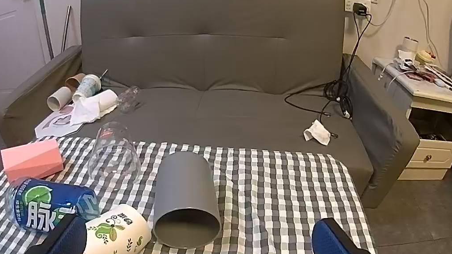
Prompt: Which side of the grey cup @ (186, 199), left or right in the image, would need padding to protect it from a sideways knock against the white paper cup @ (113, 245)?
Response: left

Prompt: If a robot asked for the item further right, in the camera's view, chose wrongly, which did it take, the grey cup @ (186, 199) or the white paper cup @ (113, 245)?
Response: the white paper cup

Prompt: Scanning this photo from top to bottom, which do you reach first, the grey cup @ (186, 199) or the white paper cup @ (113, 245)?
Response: the grey cup

